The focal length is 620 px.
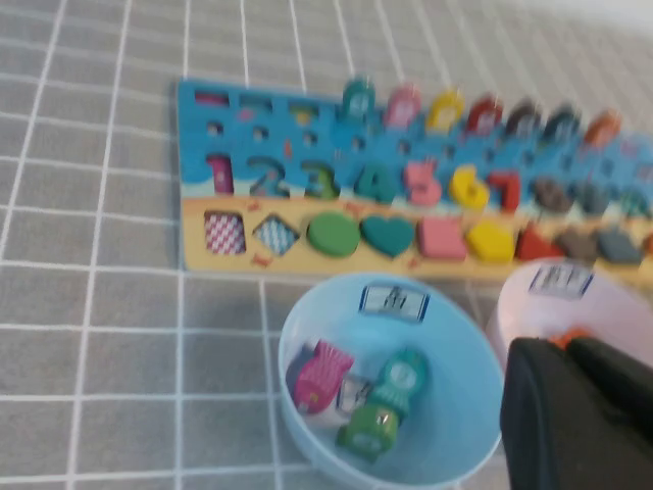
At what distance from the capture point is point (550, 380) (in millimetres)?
94

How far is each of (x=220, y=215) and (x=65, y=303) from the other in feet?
0.35

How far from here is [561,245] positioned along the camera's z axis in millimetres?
457

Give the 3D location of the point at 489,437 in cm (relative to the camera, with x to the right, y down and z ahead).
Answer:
(7.7, 9.0, 30.0)

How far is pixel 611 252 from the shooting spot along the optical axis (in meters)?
0.46

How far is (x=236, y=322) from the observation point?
0.35 meters

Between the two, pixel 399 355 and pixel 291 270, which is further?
pixel 291 270

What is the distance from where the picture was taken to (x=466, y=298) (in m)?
0.41

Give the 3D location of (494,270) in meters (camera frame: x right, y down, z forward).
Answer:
(0.114, 0.013, 0.429)

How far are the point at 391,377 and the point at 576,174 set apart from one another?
0.958 feet

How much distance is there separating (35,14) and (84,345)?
0.927 feet

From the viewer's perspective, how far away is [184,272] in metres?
0.36

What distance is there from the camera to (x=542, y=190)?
1.611ft

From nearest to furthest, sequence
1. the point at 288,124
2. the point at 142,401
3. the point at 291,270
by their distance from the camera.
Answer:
the point at 142,401 < the point at 291,270 < the point at 288,124

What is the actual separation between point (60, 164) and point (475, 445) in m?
0.29

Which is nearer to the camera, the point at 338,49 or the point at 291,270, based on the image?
the point at 291,270

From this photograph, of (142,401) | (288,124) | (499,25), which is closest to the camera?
(142,401)

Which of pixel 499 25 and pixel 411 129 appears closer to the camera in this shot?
pixel 411 129

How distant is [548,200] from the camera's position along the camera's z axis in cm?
48.5

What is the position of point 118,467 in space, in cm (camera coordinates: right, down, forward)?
(-9.6, 9.9, 28.8)

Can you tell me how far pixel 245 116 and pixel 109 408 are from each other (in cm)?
23.6

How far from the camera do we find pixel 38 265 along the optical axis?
338mm

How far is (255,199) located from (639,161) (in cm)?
37.1
